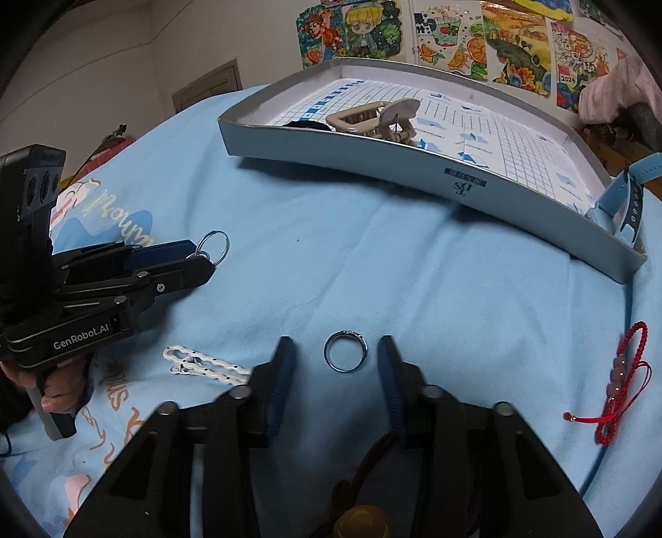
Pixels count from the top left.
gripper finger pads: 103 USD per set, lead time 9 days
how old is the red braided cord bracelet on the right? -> Can't tell its age from the photo.
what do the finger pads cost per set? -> The finger pads cost 103 USD per set.
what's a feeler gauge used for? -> It's used to measure the width of small gaps between parts.
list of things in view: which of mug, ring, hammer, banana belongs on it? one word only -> Ring
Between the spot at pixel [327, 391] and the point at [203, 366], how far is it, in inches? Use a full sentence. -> The segment joining the point at [203, 366] and the spot at pixel [327, 391] has a length of 2.3 in.
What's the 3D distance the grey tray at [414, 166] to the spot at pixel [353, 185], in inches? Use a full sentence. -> The segment joining the grey tray at [414, 166] and the spot at pixel [353, 185] has a length of 1.8 in.
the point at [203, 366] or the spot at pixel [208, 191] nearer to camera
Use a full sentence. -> Weighing the point at [203, 366] against the spot at pixel [208, 191] for camera distance, the nearer is the point at [203, 366].
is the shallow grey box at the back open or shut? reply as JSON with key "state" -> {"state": "open"}
